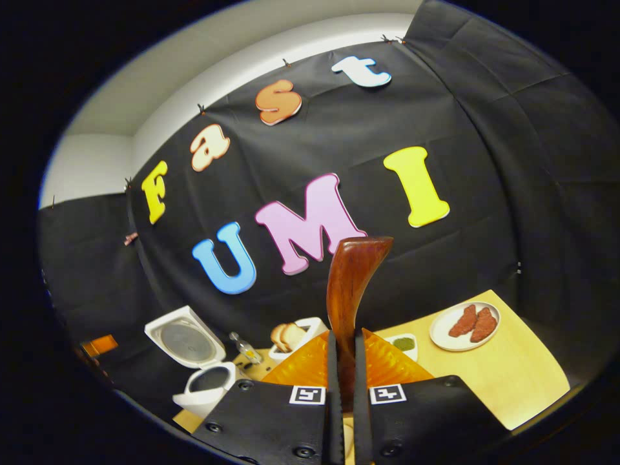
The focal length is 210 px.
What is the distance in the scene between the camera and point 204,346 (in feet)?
1.732

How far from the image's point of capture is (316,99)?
692 millimetres

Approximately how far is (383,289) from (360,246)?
0.687m

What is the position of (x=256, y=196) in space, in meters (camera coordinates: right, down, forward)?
(-0.218, -0.162, 0.806)

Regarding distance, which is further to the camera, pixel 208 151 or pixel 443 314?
pixel 208 151

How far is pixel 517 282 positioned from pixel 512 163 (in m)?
0.593

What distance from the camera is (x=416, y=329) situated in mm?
509

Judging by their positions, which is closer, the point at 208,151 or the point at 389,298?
the point at 389,298

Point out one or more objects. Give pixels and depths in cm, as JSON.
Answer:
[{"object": "small divided dish", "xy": [403, 344], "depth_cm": 46.9}]

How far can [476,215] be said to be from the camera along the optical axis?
0.575 m

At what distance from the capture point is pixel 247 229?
0.840 m

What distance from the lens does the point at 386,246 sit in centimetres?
9.9

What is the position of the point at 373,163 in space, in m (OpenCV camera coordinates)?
(0.215, -0.276, 0.663)

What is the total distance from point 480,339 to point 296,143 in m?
0.926

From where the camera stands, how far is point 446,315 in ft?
1.521

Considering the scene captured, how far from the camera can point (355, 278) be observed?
0.101 m

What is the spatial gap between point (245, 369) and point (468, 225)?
44.85 inches

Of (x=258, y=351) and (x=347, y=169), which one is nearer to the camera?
(x=347, y=169)
